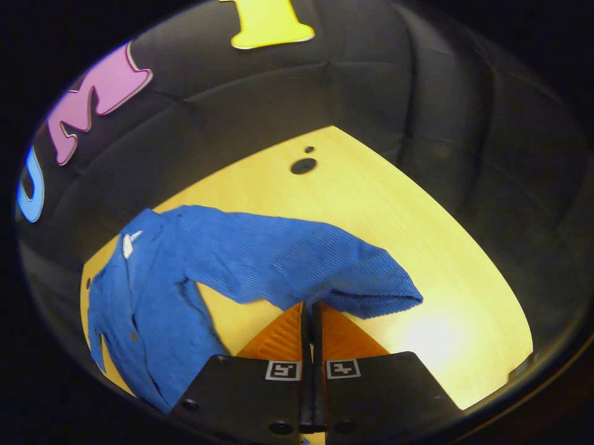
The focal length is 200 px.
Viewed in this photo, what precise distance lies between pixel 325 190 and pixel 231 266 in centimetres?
19.9

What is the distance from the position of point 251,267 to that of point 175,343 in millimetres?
182

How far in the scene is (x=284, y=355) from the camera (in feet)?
0.244

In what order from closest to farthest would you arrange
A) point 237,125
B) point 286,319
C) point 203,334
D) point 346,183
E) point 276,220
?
point 286,319 < point 203,334 < point 276,220 < point 346,183 < point 237,125

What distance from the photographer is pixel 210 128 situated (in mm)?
364

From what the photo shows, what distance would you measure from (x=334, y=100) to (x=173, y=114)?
1.218 feet

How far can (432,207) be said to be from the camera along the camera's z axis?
0.236m

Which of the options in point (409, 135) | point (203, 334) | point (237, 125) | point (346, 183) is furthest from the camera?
point (409, 135)

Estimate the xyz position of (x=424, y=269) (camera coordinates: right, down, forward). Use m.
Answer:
(0.147, 0.061, 0.188)

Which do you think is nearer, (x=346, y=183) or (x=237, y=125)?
(x=346, y=183)

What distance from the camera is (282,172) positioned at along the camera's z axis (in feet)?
1.275

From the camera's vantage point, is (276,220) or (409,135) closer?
(276,220)

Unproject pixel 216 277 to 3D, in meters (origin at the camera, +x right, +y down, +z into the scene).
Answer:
(-0.113, 0.085, 0.251)

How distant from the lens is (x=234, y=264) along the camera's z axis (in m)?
0.256

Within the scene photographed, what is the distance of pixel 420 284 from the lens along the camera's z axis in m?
0.179

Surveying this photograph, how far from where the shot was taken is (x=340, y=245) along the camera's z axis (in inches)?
8.43

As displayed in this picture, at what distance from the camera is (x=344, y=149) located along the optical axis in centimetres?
38.8

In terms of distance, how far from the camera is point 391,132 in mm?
524

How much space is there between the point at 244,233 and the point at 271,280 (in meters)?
0.098

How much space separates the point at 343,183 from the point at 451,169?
431 millimetres

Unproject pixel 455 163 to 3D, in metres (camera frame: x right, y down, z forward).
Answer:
(0.469, -0.207, 0.429)

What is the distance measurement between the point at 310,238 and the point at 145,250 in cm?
36.8

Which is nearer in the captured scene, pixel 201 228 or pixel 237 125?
pixel 201 228
